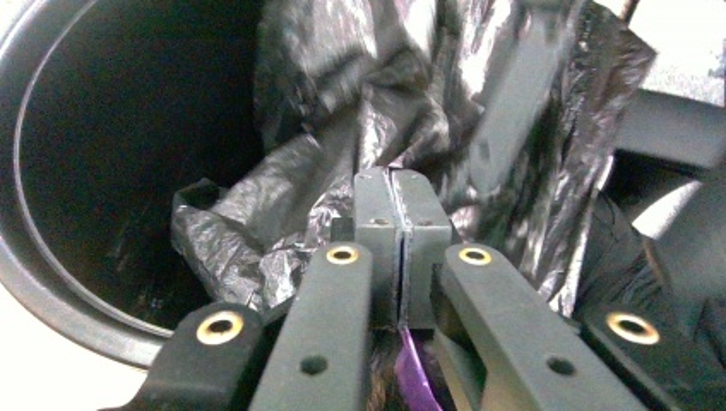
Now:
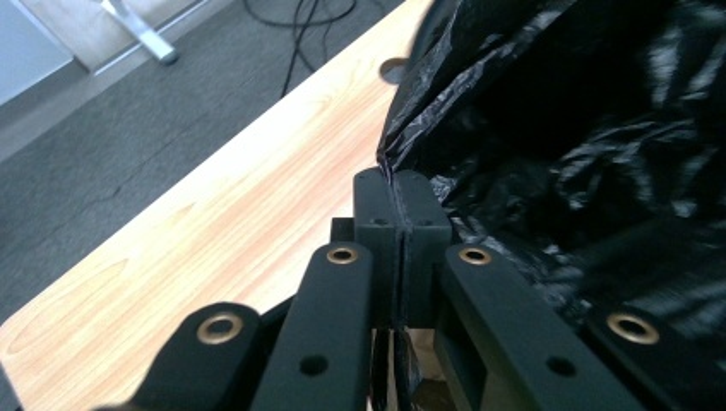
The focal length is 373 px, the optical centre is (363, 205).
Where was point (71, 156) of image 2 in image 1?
out of view
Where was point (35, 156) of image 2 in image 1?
out of view
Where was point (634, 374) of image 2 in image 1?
on the gripper
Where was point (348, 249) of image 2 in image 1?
on the gripper
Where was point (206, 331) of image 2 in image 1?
on the gripper
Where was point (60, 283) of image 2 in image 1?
out of view
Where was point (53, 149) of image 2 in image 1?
out of view
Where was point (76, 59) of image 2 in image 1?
out of view
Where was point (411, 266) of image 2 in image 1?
moved
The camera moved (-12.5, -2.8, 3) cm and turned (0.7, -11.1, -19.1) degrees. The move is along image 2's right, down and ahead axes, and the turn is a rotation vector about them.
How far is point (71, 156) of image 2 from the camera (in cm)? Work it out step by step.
Match in image 1: out of view, so can't triangulate
Estimated depth: about 127.2 cm
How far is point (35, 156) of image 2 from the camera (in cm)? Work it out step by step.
Match in image 1: out of view, so can't triangulate
Estimated depth: about 128.1 cm
